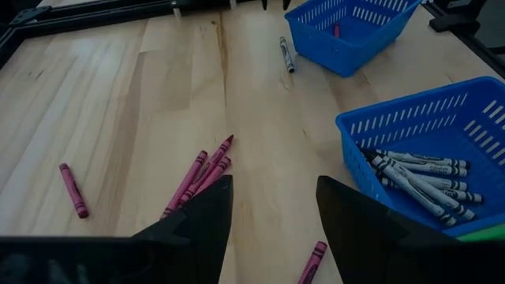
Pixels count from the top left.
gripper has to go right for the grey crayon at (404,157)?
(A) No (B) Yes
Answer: (B) Yes
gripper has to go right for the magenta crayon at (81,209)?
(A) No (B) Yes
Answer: (A) No
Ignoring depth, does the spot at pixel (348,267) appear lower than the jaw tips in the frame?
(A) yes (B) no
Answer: (A) yes
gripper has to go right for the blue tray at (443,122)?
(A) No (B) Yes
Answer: (B) Yes
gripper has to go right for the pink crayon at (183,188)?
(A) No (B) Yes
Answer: (A) No
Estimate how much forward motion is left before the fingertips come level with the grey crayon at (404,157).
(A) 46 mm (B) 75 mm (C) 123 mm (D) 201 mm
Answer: (C) 123 mm
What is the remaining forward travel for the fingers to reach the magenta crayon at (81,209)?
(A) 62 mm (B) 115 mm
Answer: (B) 115 mm
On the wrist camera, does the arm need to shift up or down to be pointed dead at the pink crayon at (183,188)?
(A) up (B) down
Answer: (B) down
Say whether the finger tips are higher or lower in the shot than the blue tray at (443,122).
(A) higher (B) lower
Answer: (B) lower
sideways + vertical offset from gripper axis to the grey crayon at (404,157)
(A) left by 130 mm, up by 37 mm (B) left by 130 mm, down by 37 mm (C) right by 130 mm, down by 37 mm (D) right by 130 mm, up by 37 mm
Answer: (C) right by 130 mm, down by 37 mm
